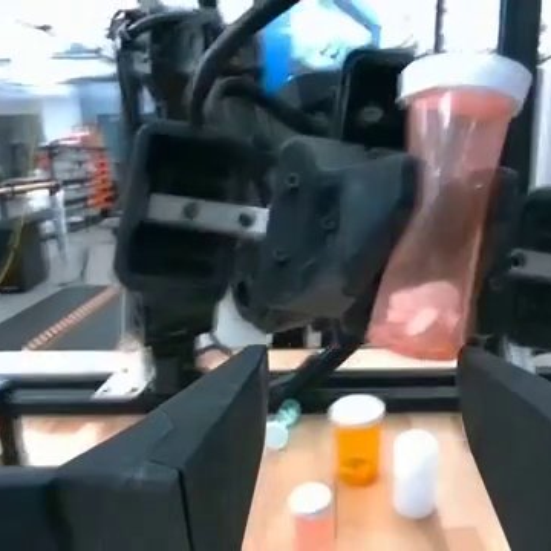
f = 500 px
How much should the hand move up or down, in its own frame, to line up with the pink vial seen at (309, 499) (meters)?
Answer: down by 0.189 m
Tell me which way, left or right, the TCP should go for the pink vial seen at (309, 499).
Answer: left
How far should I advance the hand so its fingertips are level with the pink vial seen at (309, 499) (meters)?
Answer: 0.157 m
